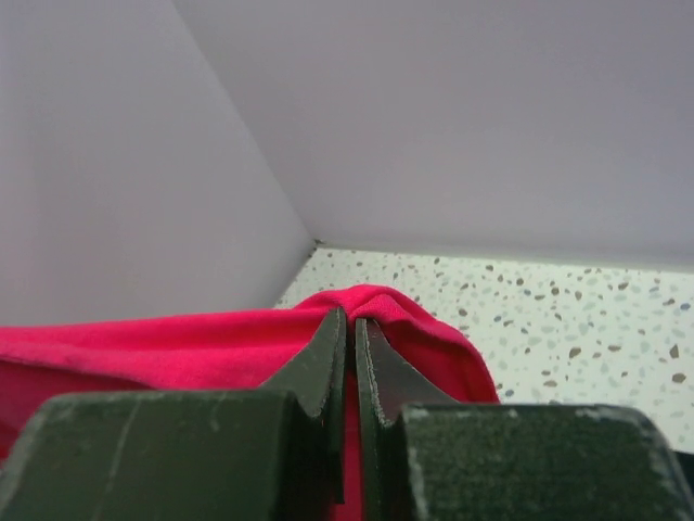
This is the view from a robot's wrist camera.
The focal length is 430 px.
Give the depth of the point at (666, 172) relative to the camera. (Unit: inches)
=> approx. 25.7 in
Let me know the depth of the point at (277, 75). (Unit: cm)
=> approx. 88.4 cm
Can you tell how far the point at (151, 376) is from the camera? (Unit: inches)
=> approx. 7.4 in
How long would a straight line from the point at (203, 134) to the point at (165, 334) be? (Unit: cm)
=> approx. 86.2 cm
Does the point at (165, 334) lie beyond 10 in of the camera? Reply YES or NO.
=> NO
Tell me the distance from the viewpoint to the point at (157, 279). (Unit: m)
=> approx. 0.910 m
